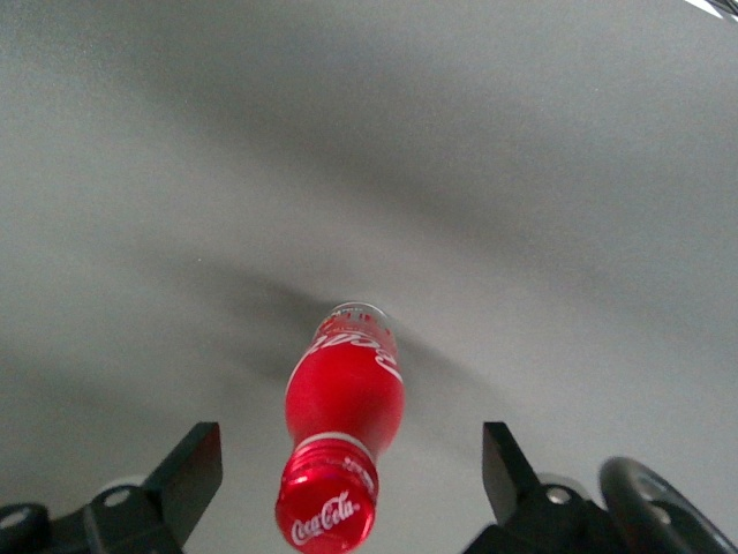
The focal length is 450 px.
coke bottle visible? yes
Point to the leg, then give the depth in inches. I can't spot any leg.
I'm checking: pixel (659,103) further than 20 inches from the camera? no
